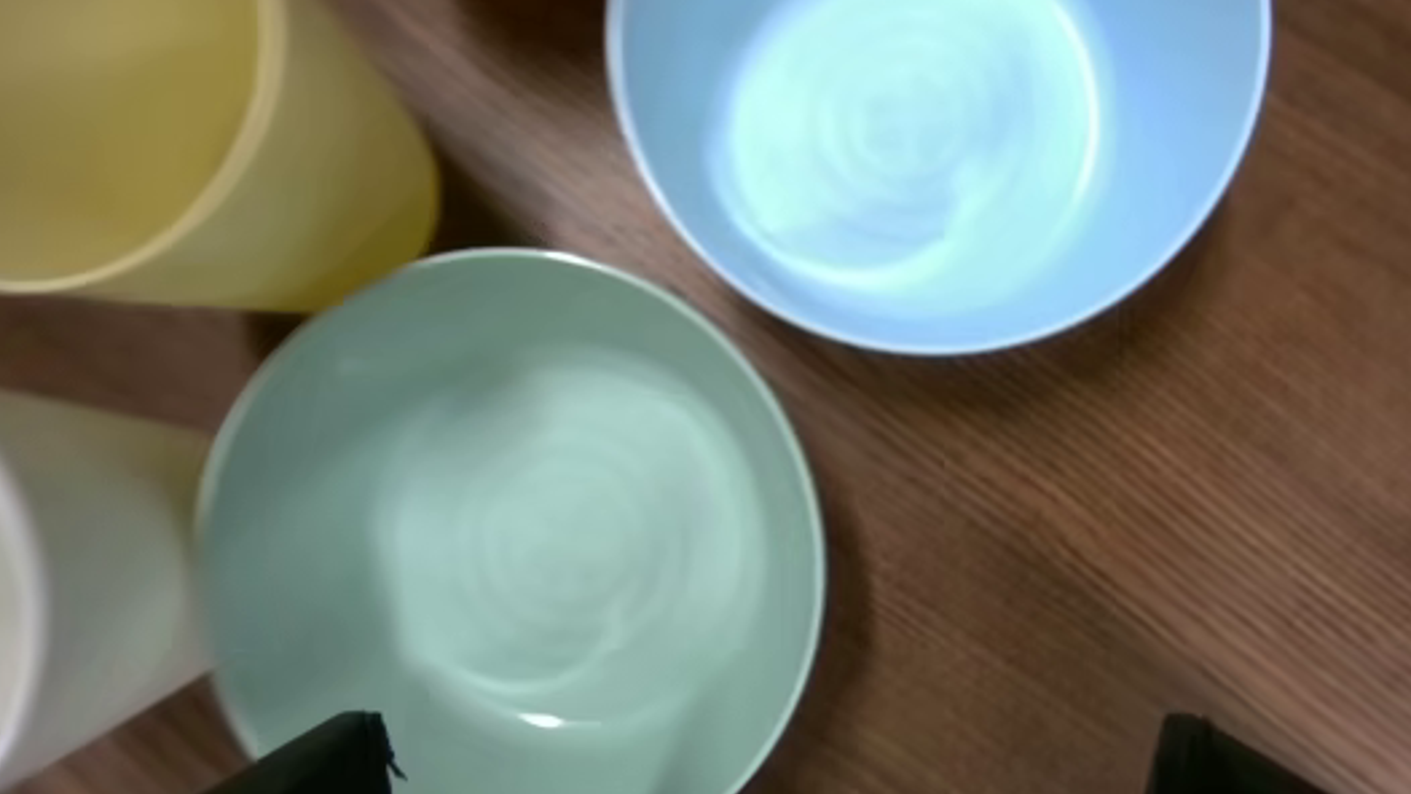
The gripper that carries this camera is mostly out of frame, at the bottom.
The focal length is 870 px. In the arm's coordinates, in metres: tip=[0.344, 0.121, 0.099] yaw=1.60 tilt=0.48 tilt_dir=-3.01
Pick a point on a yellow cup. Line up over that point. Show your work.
Yellow cup: pixel (100, 124)
Going straight down, the gripper lands at: (795, 623)
Error right in the picture ≈ -0.144 m
Error up in the picture ≈ 0.102 m
Picture right, in the arm's axes = (cos(yaw), sin(yaw)) = (cos(1.60), sin(1.60)) = (-0.029, 1.000)
Picture up, in the arm's axes = (-sin(yaw), cos(yaw)) = (-1.000, -0.029)
Move = error right × picture right + error up × picture up = -0.144 × (-0.029, 1.000) + 0.102 × (-1.000, -0.029) = (-0.098, -0.147) m
New position = tip + move = (0.344, 0.121) + (-0.098, -0.147) = (0.246, -0.026) m
Distance to move = √((-0.098)² + (-0.147)²) = 0.177 m
Lined up before the move (within 0.02 m)? 0.177 ≥ 0.02, so no
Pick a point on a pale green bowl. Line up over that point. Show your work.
Pale green bowl: pixel (519, 567)
Going straight down, the gripper lands at: (795, 623)
Error right in the picture ≈ -0.068 m
Error up in the picture ≈ 0.008 m
Picture right, in the arm's axes = (cos(yaw), sin(yaw)) = (cos(1.60), sin(1.60)) = (-0.029, 1.000)
Picture up, in the arm's axes = (-sin(yaw), cos(yaw)) = (-1.000, -0.029)
Move = error right × picture right + error up × picture up = -0.068 × (-0.029, 1.000) + 0.008 × (-1.000, -0.029) = (-0.006, -0.068) m
New position = tip + move = (0.344, 0.121) + (-0.006, -0.068) = (0.338, 0.053) m
Distance to move = √((-0.006)² + (-0.068)²) = 0.068 m
Lined up before the move (within 0.02 m)? 0.068 ≥ 0.02, so no
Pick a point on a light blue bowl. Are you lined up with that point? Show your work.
Light blue bowl: pixel (932, 138)
Going straight down, the gripper lands at: (795, 623)
Error right in the picture ≈ 0.030 m
Error up in the picture ≈ 0.109 m
Picture right, in the arm's axes = (cos(yaw), sin(yaw)) = (cos(1.60), sin(1.60)) = (-0.029, 1.000)
Picture up, in the arm's axes = (-sin(yaw), cos(yaw)) = (-1.000, -0.029)
Move = error right × picture right + error up × picture up = 0.030 × (-0.029, 1.000) + 0.109 × (-1.000, -0.029) = (-0.110, 0.027) m
New position = tip + move = (0.344, 0.121) + (-0.110, 0.027) = (0.234, 0.148) m
Distance to move = √((-0.110)² + 0.027²) = 0.113 m
Lined up (within 0.02 m)? 0.113 ≥ 0.02, so no
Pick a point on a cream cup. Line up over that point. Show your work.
Cream cup: pixel (9, 620)
Going straight down, the gripper lands at: (795, 623)
Error right in the picture ≈ -0.114 m
Error up in the picture ≈ 0.008 m
Picture right, in the arm's axes = (cos(yaw), sin(yaw)) = (cos(1.60), sin(1.60)) = (-0.029, 1.000)
Picture up, in the arm's axes = (-sin(yaw), cos(yaw)) = (-1.000, -0.029)
Move = error right × picture right + error up × picture up = -0.114 × (-0.029, 1.000) + 0.008 × (-1.000, -0.029) = (-0.005, -0.114) m
New position = tip + move = (0.344, 0.121) + (-0.005, -0.114) = (0.339, 0.007) m
Distance to move = √((-0.005)² + (-0.114)²) = 0.114 m
Lined up before the move (within 0.02 m)? 0.114 ≥ 0.02, so no
